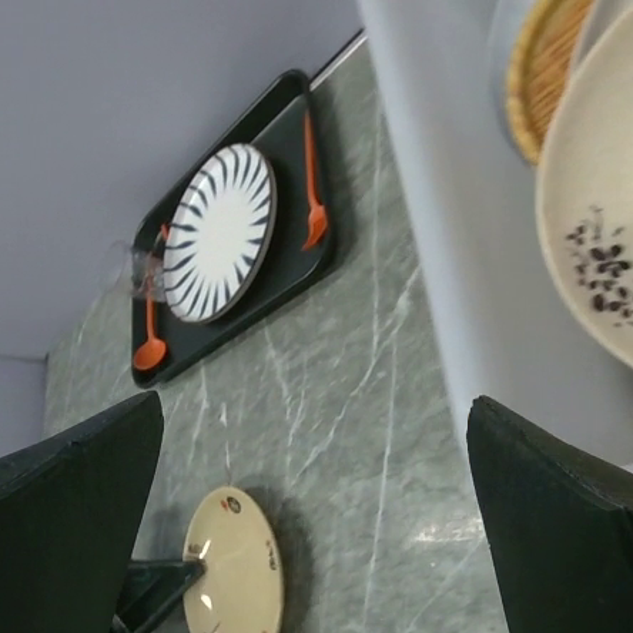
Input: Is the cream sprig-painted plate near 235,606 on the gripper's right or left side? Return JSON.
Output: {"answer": "left"}
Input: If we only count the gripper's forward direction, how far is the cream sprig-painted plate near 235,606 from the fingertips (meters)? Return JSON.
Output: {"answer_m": 0.046}
